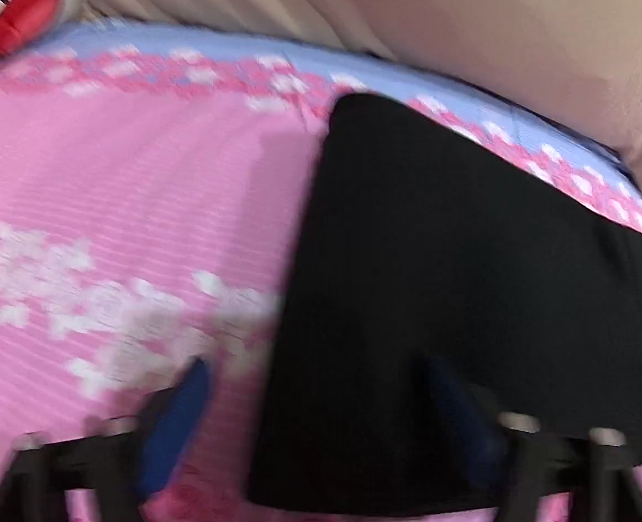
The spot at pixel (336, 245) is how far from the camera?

0.176 metres.

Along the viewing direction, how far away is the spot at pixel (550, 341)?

0.158 metres.

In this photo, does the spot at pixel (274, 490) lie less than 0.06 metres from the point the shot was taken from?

No.

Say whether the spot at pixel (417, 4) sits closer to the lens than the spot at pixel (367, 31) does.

Yes.

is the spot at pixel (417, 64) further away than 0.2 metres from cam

Yes.

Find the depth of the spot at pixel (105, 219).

0.172 metres.

